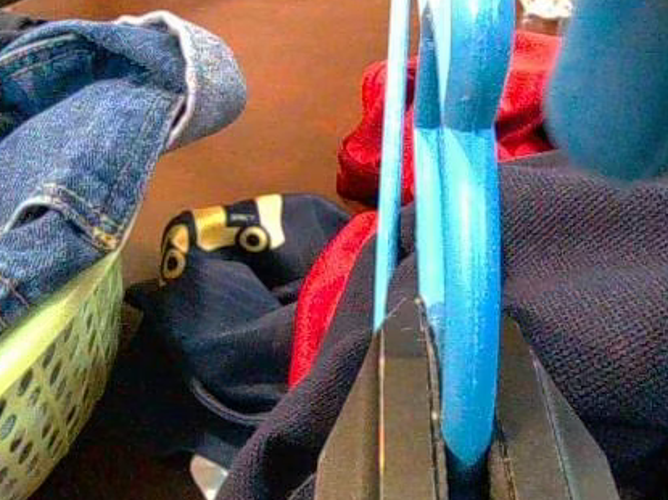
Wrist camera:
Measured from the camera, the farther of the point at (361, 179) and the blue bar located at (464, 258) is the point at (361, 179).
The camera depth at the point at (313, 317) is 19.9 cm.
Measured from the camera, the closer of the point at (356, 436) and the point at (110, 439) is the point at (356, 436).
Measured point to point, the blue bar located at (464, 258) and the point at (266, 470) are 6.0 cm apart.
The distance of the point at (293, 346) from the point at (527, 229) is about 11.2 cm.
For the point at (293, 346) versus the point at (266, 470), closer to the camera is the point at (266, 470).
